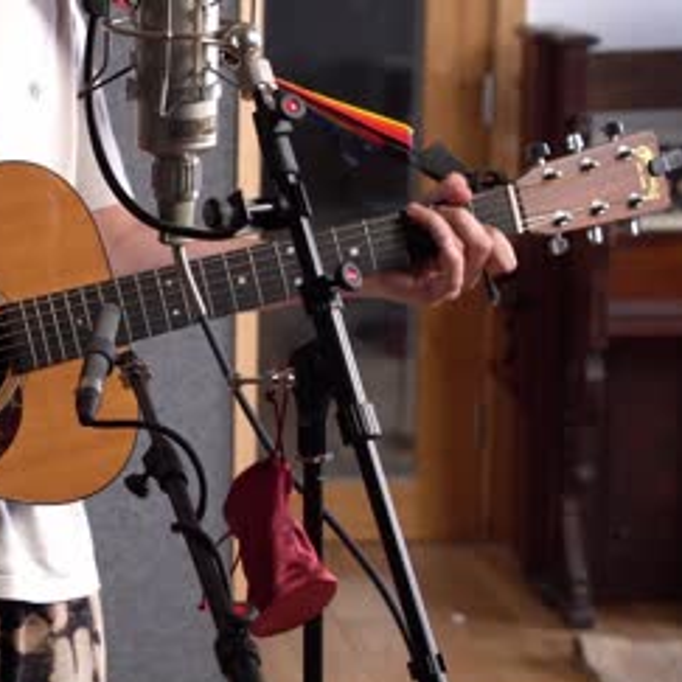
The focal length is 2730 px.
Input: What is the distance between the guitar neck at (220, 282) and the condenser microphone at (96, 363), measured point to point? Report lengths in meters.
Output: around 0.37 metres
Input: What's the actual width across the condenser microphone at (96, 363)? Report lengths in meters.
Output: around 0.02 metres
Input: checking depth order, the guitar neck or the condenser microphone at (96, 363) nearer the camera?
Output: the condenser microphone
